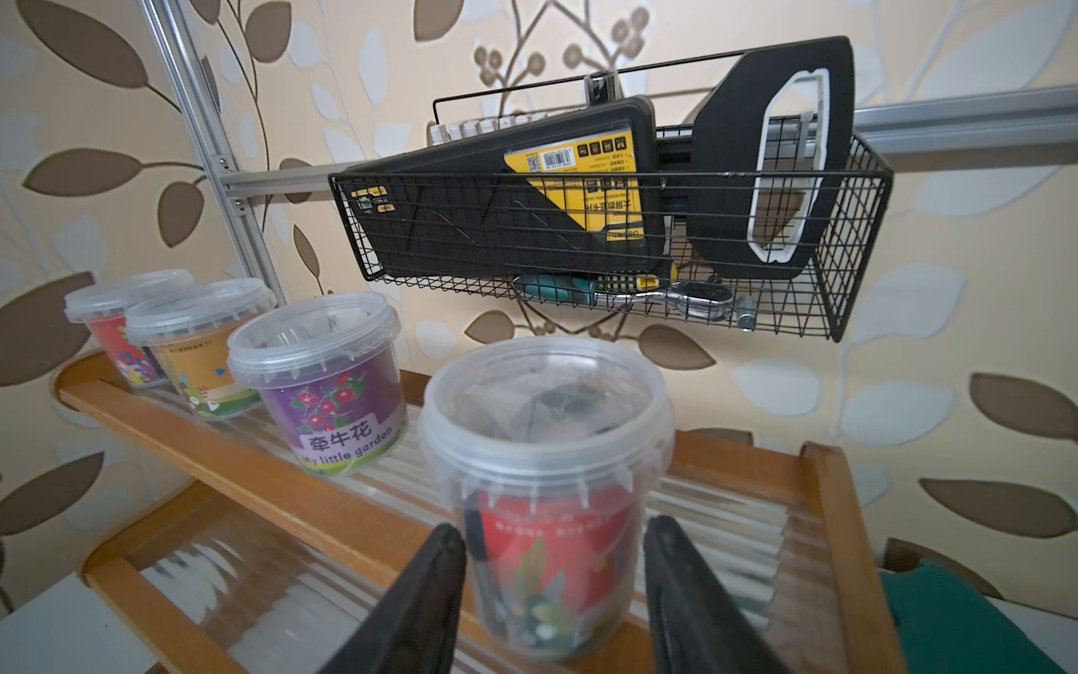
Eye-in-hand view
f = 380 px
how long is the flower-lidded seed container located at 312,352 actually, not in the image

84 mm

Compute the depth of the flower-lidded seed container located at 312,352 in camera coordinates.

153 mm

